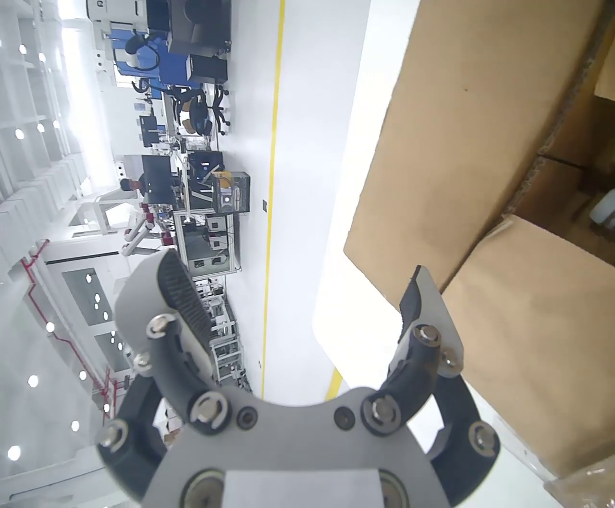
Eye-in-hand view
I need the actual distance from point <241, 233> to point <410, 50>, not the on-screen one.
distance from point <241, 233> to point <410, 50> is roughly 3.33 m
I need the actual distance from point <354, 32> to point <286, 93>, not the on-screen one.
distance from point <354, 32> to point <286, 93> is roughly 0.77 m
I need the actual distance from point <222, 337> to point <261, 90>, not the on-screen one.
distance from point <222, 337> to point <261, 90> is roughly 4.40 m
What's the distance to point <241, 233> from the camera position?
Point <241, 233> lies at roughly 3.36 m from the camera.
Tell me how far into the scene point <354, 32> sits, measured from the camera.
The distance from the camera to point <354, 32> is 1.06 m.
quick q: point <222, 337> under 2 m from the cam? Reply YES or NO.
NO
